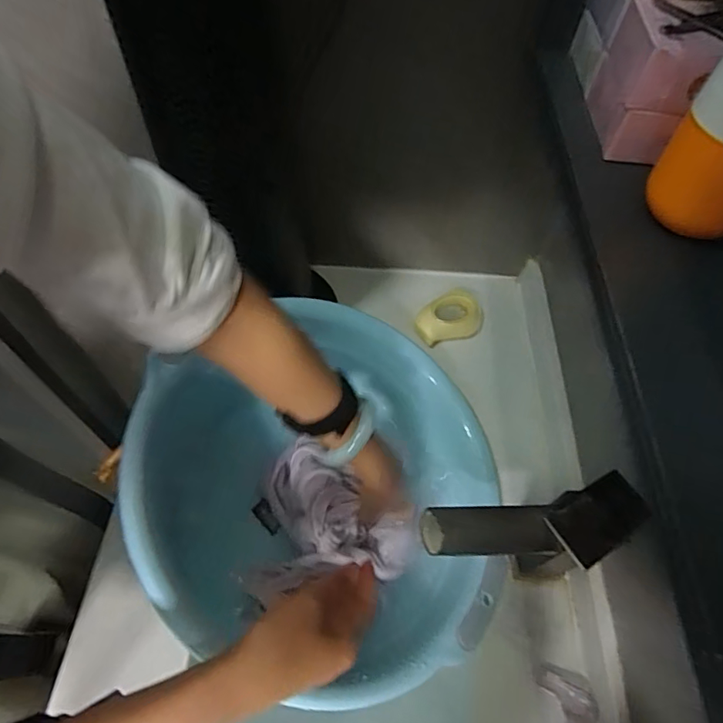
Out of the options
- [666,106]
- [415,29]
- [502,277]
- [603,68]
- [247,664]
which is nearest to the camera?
[247,664]

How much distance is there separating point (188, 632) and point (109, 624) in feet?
0.649

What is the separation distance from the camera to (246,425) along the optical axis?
1.803 ft

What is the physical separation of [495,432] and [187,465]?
0.367 metres

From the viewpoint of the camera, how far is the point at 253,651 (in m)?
0.281

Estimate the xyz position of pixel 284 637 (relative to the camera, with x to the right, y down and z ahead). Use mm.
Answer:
(-46, 166, 293)

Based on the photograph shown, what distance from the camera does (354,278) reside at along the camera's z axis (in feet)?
2.455

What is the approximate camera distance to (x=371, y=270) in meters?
0.743

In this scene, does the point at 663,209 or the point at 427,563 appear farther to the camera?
the point at 427,563

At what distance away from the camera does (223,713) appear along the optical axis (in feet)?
0.865

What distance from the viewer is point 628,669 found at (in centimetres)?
42.4

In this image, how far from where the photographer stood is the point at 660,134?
315 millimetres

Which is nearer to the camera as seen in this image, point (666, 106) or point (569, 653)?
point (666, 106)

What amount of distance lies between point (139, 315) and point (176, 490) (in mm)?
310

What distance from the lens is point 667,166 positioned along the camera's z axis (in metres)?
0.275

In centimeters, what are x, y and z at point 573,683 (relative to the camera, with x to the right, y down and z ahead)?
(19.6, 29.7, 44.7)

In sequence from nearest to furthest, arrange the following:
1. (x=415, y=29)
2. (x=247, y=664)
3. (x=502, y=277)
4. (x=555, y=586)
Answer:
(x=247, y=664), (x=415, y=29), (x=555, y=586), (x=502, y=277)

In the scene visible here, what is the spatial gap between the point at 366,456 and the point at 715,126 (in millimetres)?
330

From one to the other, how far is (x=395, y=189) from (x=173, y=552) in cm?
47.2

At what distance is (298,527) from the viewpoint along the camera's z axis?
1.744 feet

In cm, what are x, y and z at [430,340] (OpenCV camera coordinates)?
(9.3, -2.9, 65.6)

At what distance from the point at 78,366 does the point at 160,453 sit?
663mm

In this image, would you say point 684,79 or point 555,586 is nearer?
point 684,79
